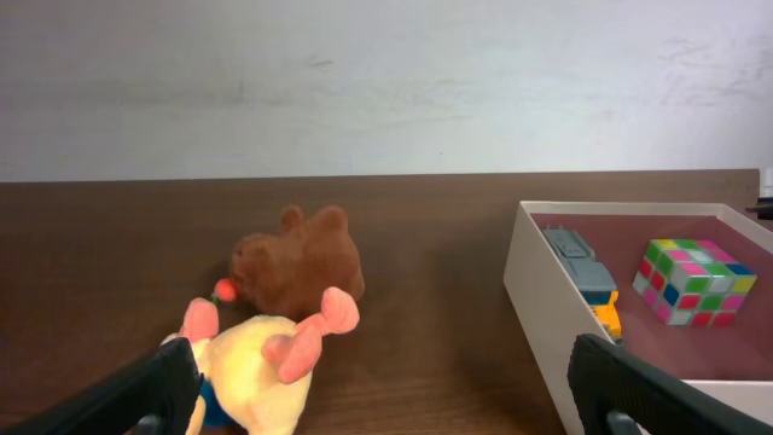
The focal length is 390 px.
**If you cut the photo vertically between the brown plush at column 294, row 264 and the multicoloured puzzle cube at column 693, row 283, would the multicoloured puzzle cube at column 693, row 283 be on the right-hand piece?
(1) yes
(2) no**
1

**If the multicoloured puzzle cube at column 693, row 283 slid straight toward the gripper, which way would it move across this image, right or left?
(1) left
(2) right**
1

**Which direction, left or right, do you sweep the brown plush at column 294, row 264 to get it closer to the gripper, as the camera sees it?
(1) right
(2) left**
1

